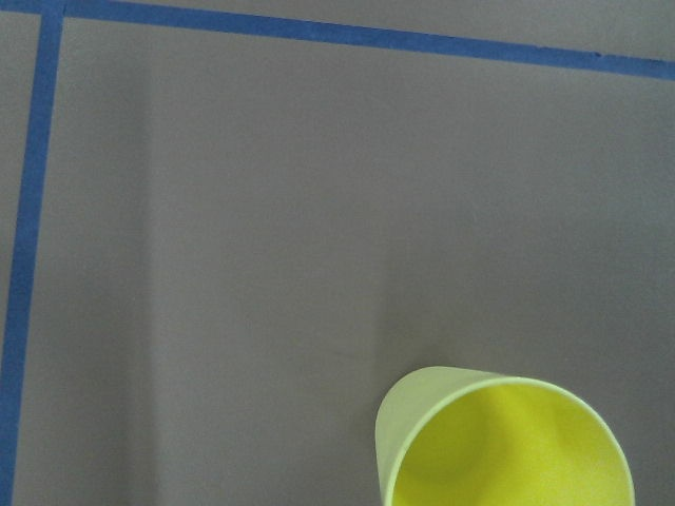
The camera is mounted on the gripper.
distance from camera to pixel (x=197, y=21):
230 mm
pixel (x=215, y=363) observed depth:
220 mm
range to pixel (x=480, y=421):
222 mm
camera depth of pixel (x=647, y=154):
246 mm
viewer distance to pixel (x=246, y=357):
222 mm
